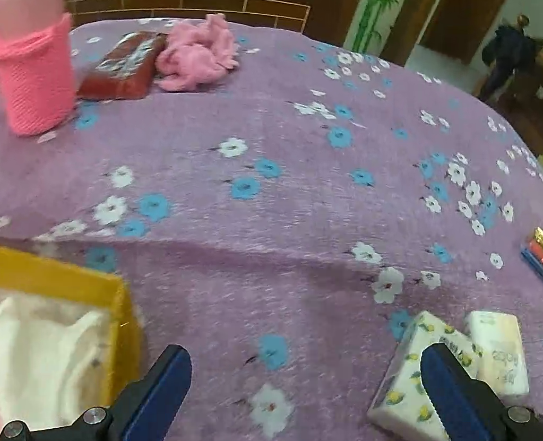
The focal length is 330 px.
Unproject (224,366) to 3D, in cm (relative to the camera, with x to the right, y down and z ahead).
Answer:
(-2.4, 6.9, 14.5)

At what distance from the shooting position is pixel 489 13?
3.168 meters

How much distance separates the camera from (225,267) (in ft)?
0.591

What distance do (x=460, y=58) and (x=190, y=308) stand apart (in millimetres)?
5228

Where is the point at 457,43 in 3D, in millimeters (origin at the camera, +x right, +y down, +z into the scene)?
(2549, -2658, 3659)

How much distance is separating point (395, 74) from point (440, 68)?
3839 millimetres

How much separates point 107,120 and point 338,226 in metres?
0.214

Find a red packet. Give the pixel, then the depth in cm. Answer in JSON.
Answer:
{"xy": [121, 66], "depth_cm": 28.6}

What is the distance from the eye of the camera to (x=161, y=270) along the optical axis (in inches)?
6.76

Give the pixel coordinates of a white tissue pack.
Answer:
(498, 357)

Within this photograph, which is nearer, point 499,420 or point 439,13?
point 499,420

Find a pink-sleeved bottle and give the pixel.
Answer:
[36, 71]

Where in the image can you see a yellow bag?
(110,288)

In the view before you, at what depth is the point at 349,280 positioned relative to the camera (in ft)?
0.621

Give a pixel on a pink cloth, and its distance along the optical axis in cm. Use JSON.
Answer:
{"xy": [195, 55], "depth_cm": 29.9}

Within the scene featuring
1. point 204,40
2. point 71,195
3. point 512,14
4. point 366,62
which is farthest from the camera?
point 512,14

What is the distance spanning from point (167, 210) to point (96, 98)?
6.71 inches

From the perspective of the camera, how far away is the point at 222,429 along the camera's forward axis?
0.409 feet

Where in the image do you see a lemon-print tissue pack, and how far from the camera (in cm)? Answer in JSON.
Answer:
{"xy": [407, 395], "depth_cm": 13.2}

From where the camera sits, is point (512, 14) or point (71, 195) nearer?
point (71, 195)

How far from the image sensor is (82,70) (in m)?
0.274

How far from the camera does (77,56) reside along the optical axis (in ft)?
1.084

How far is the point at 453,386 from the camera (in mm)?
72
